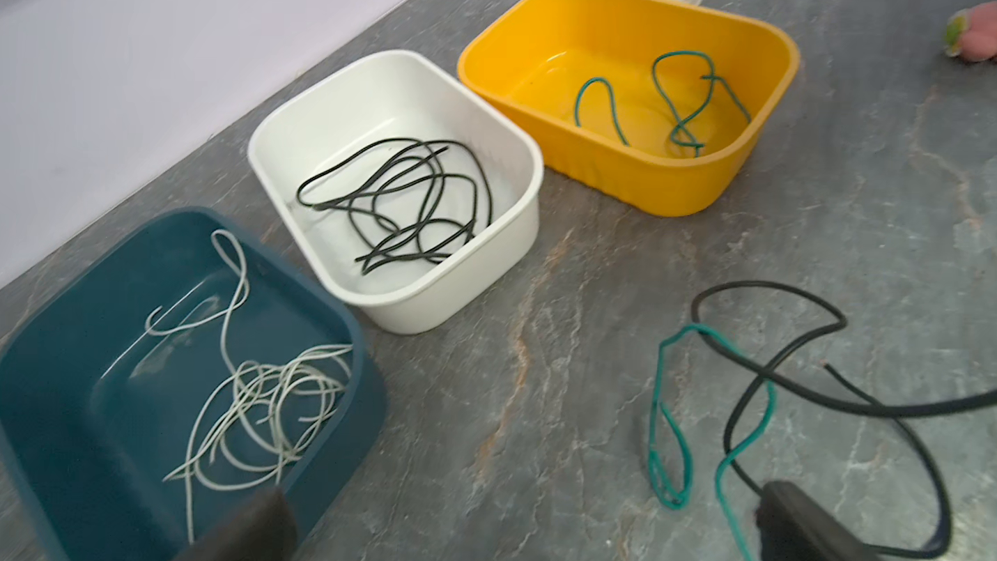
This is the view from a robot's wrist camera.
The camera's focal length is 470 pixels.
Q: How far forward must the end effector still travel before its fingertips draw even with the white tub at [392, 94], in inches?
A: 15.8 in forward.
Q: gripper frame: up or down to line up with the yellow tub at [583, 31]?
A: It's up.
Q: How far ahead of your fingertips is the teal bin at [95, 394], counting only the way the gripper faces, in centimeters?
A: 20.1 cm along the approach axis.
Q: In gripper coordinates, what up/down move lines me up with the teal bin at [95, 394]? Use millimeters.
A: Go 154 mm down.
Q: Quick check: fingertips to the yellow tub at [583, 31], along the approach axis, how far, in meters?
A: 0.438 m more.
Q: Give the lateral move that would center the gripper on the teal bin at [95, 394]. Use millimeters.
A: 301 mm left or so.
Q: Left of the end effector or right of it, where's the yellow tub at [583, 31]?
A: Right, as far as I can tell.
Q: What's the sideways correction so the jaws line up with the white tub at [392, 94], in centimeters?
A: Just about 11.1 cm left.
